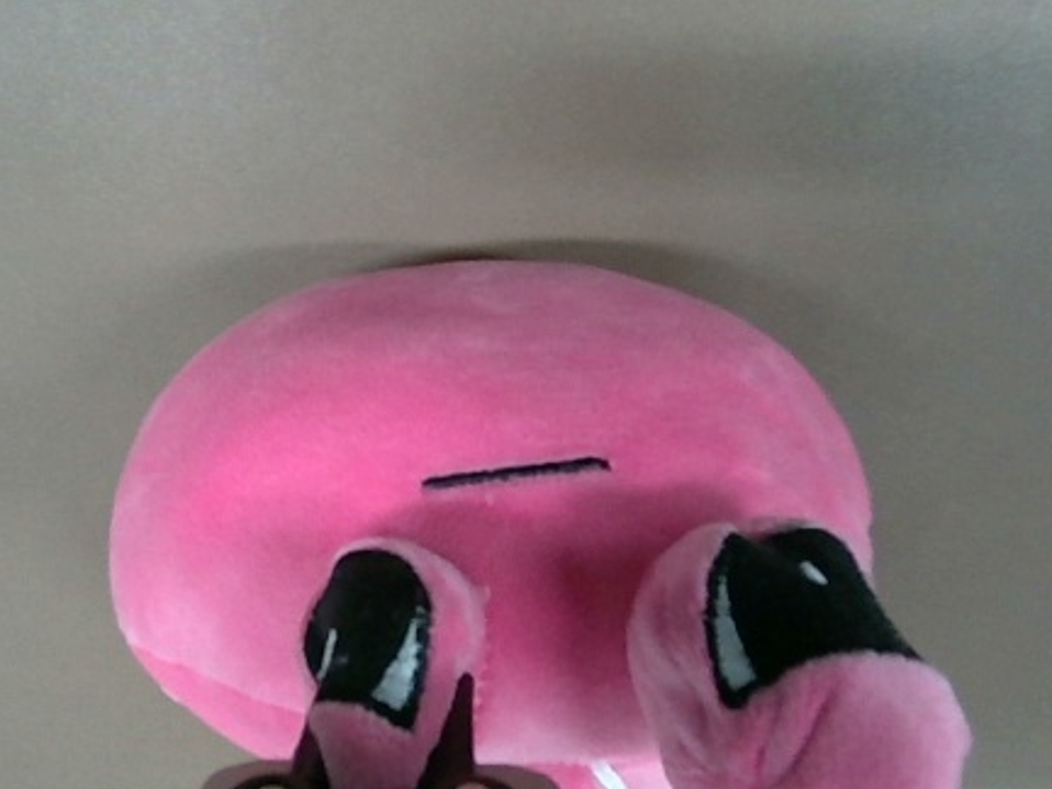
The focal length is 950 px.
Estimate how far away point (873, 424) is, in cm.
30.0
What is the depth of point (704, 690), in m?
0.149
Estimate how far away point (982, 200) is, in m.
0.274
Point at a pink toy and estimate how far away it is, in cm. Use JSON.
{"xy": [561, 485], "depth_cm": 18.1}
